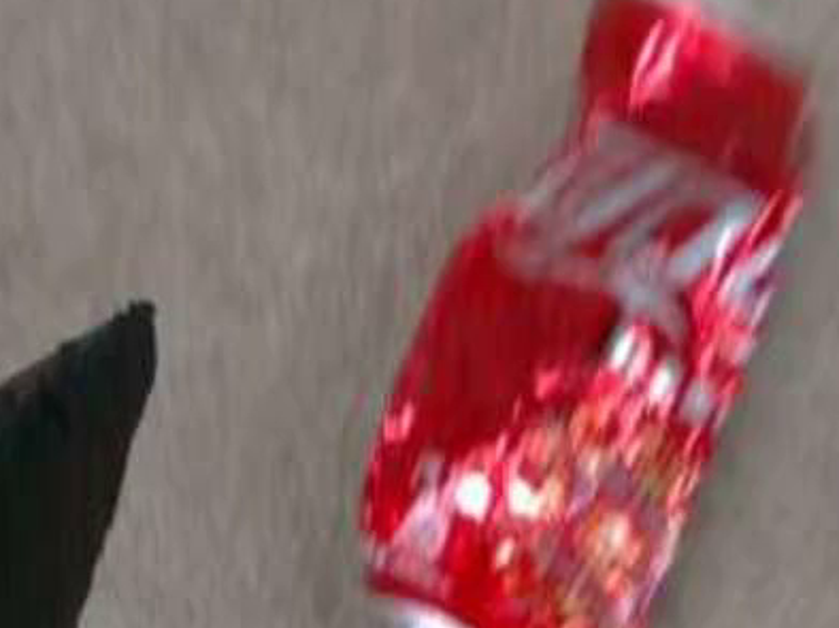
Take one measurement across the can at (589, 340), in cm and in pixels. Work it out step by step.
Real size ≈ 7.0 cm
Opposite edges: (437, 283), (738, 397)
Apparent size = √((738 - 437)² + (397 - 283)²) = 322 px
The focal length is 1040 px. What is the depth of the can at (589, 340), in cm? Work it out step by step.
Distance from the camera = focal length · real size / apparent size = 1040 · 7.0 / 322 = 22.6 cm
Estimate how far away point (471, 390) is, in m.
0.224
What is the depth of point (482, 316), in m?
0.225
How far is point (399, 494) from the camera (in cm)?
22.8
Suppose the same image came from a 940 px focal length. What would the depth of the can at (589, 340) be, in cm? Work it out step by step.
Distance from the camera = focal length · real size / apparent size = 940 · 7.0 / 322 = 20.4 cm
